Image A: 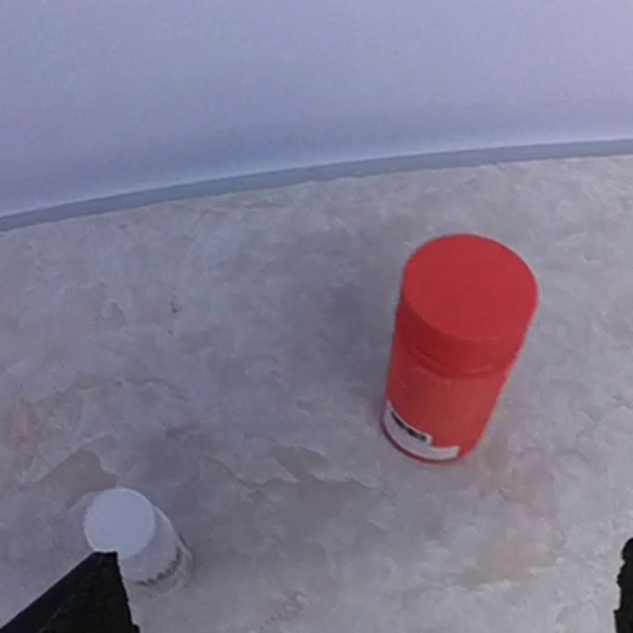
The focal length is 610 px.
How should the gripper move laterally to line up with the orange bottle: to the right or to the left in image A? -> Right
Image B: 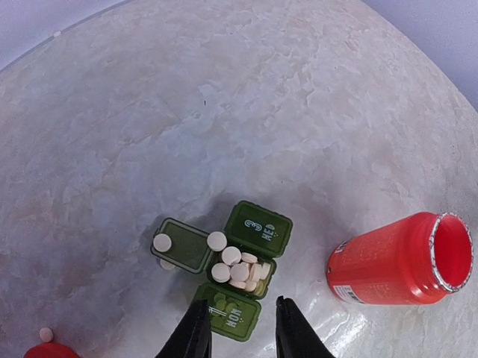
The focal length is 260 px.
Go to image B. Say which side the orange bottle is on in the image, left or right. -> Right
